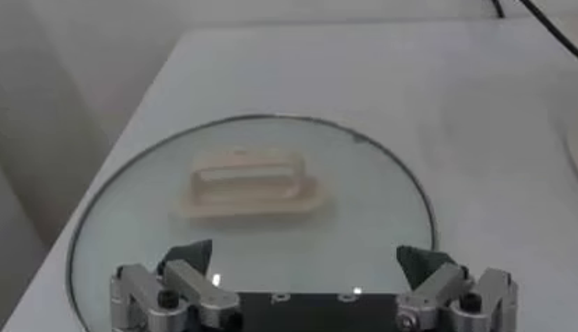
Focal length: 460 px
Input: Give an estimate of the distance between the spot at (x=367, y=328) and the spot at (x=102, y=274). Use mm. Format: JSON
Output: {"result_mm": 244}
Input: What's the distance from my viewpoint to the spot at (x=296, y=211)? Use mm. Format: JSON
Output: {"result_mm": 336}
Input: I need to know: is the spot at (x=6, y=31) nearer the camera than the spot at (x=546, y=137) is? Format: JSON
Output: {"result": false}
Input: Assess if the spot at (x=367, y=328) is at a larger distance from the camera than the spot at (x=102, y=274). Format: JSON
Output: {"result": false}
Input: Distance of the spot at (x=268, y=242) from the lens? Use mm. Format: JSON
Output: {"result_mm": 351}
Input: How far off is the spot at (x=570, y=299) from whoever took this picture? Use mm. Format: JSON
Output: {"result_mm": 306}
